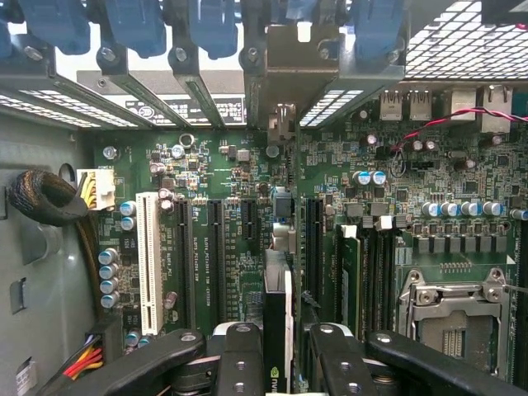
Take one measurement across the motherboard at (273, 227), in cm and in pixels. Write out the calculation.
True size: about 27.4 cm
Endpoints: (99, 214), (519, 246)
Apparent size = sqrt((519 - 99)^2 + (246 - 214)^2) = 421 px
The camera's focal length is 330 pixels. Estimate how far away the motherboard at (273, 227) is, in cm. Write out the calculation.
Distance = focal length * true size / apparent size = 330 * 27.4 / 421 = 21.5 cm
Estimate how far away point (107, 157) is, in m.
0.20
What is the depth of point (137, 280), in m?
0.20
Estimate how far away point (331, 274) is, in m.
0.21
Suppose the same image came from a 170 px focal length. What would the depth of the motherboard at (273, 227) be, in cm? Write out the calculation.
Distance = focal length * true size / apparent size = 170 * 27.4 / 421 = 11.1 cm
